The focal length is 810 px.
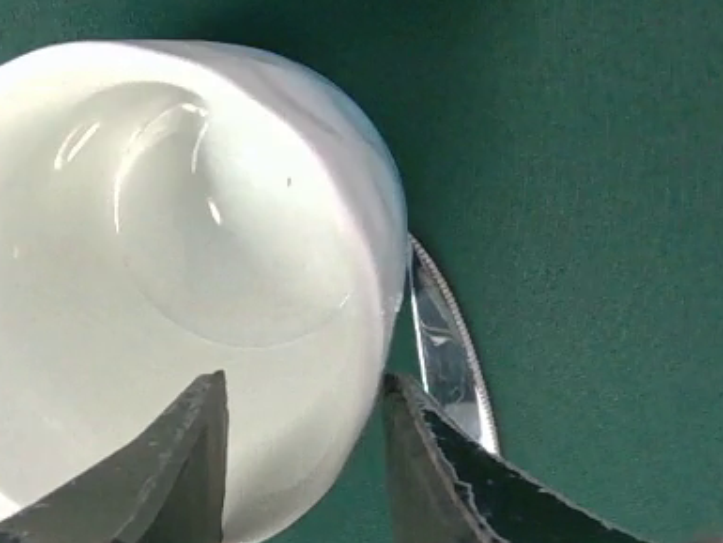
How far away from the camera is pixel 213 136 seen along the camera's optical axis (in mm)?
175

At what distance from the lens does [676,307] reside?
205mm

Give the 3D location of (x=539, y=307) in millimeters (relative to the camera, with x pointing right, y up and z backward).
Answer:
(45, -9, -209)

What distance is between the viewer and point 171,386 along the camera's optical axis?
17.0cm

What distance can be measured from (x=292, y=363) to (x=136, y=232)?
0.147 ft

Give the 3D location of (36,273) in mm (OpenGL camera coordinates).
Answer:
(-65, 0, -157)

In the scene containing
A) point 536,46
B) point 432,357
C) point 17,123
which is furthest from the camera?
point 432,357

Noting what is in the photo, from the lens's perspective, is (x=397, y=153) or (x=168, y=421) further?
(x=397, y=153)

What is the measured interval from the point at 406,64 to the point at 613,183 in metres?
0.06

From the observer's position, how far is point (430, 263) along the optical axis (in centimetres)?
20.8

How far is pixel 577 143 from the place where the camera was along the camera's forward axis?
0.20 metres

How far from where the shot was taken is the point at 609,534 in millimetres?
79

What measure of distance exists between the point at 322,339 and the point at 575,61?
3.45 inches

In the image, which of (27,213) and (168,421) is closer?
(168,421)

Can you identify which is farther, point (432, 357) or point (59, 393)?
point (432, 357)

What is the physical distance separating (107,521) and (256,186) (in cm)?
10.8

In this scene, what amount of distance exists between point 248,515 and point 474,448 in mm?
49

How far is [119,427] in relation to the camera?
6.21 inches

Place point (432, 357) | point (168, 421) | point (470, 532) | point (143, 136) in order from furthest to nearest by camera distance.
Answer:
1. point (432, 357)
2. point (143, 136)
3. point (168, 421)
4. point (470, 532)

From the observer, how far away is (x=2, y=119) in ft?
0.43

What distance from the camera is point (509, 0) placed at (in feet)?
0.63

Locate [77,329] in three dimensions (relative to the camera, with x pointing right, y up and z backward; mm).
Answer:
(-59, -12, -163)
